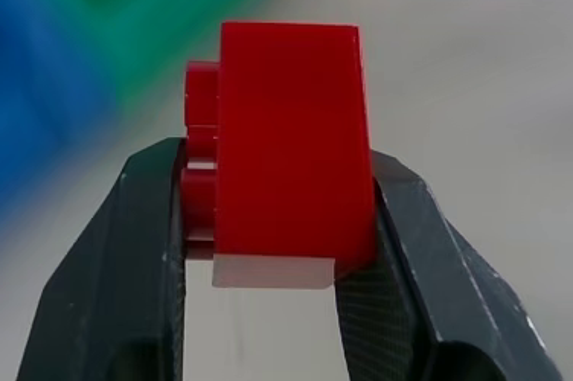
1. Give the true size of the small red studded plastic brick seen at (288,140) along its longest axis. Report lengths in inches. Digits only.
1.4
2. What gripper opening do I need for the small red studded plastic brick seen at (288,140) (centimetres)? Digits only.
2.6
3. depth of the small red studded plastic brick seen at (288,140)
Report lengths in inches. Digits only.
3.0
